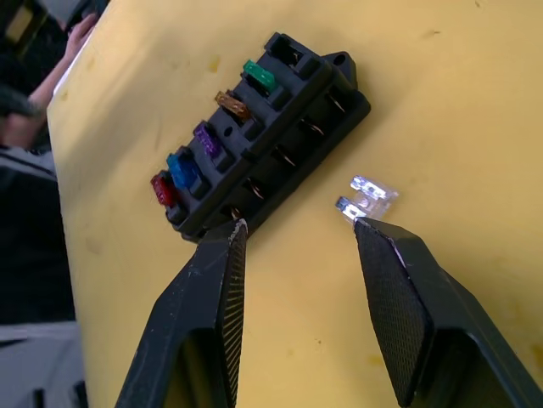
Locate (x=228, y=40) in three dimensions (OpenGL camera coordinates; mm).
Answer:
(-28, 105, -215)

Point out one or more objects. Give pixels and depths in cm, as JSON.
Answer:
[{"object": "fuse box", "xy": [255, 135], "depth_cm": 13.2}]

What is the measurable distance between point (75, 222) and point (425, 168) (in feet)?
0.889

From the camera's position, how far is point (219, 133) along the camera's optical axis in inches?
5.82

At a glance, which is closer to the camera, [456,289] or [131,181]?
[456,289]

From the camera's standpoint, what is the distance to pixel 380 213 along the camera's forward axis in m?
0.117

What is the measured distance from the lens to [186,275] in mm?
69

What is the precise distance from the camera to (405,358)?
2.59 inches

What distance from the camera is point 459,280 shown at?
0.316 feet

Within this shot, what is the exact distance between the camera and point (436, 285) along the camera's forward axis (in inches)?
2.52

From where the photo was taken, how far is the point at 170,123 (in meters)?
0.228

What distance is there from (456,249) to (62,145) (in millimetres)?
408

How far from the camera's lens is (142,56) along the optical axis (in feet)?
0.988

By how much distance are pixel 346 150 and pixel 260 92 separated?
0.043 meters

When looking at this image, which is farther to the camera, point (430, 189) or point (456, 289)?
point (430, 189)

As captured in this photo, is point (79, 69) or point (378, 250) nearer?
point (378, 250)

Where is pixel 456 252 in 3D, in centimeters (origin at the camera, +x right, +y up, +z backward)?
(5.5, -1.5, -9.9)

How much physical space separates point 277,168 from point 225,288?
3.30 inches
